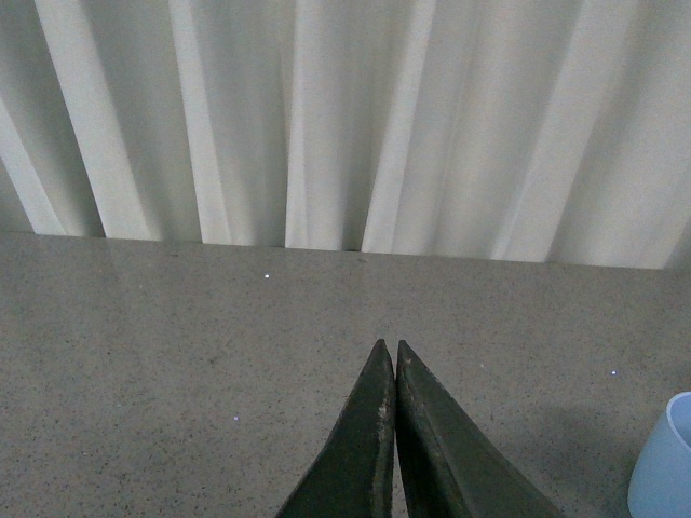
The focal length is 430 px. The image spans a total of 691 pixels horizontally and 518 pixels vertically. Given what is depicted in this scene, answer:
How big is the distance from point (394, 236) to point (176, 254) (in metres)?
0.336

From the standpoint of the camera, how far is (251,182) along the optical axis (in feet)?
2.089

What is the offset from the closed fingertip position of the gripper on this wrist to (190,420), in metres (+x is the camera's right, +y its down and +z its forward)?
(-0.153, 0.124, 0.299)

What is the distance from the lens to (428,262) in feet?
2.193

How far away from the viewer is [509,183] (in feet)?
2.017

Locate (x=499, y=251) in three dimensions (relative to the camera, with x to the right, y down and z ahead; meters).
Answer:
(0.244, -0.021, 0.679)

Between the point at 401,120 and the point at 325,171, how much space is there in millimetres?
124

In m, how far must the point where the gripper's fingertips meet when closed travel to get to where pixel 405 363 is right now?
0.013

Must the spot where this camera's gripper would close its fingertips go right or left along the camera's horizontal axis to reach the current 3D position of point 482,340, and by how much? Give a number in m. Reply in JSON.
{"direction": "right", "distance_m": 0.155}

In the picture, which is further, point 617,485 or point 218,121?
point 218,121

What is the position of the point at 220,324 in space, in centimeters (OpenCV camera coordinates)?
(-15.0, 7.1, 52.2)

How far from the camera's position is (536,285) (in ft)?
2.036

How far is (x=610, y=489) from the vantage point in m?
0.361

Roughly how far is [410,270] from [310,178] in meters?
0.199

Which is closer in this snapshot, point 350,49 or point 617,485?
point 617,485

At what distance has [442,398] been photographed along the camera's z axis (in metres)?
0.078

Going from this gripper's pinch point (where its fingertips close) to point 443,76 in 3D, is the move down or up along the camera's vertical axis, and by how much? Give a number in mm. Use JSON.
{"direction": "up", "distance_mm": 254}

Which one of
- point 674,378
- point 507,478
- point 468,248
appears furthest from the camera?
point 468,248

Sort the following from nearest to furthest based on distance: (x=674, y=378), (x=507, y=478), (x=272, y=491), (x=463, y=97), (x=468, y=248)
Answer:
(x=507, y=478)
(x=272, y=491)
(x=674, y=378)
(x=463, y=97)
(x=468, y=248)

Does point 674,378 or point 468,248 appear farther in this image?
point 468,248

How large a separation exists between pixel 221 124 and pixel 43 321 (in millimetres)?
327

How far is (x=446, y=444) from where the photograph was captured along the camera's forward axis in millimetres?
67

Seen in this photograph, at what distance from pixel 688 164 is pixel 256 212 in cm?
61.0

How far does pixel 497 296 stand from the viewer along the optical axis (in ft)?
1.955

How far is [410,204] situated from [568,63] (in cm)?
26.0

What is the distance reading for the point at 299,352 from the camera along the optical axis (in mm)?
486

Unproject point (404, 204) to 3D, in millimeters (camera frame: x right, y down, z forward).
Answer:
(87, -89, 634)
